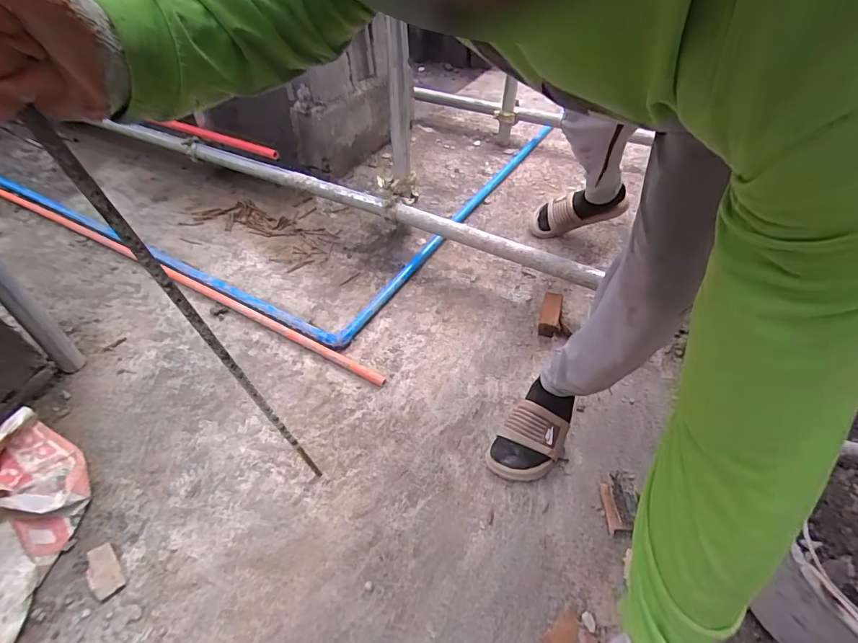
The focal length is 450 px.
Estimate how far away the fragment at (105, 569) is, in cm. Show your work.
Edge pixels: (91, 549), (113, 595)
Physical span ≈ 7.8 cm
Span in the image = √((113 − 91)² + (595 − 549)²) = 51 px
Distance = focal length × physical span ÷ span in the image = 450 × 7.8 ÷ 51 = 68.8 cm
